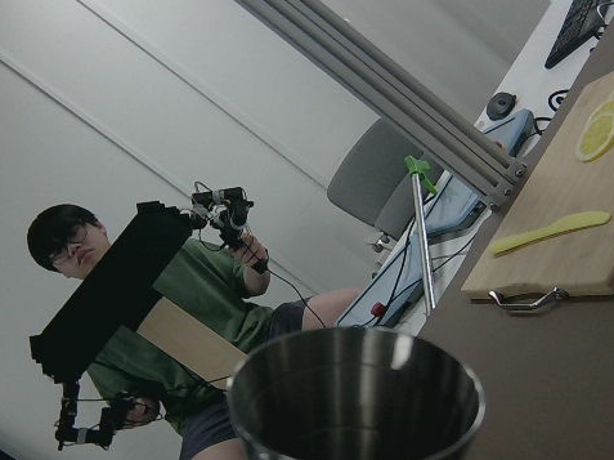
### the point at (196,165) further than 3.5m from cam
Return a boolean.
false

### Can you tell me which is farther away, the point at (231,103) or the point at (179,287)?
The farther one is the point at (231,103).

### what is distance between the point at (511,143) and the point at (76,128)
Close to 1.95m.

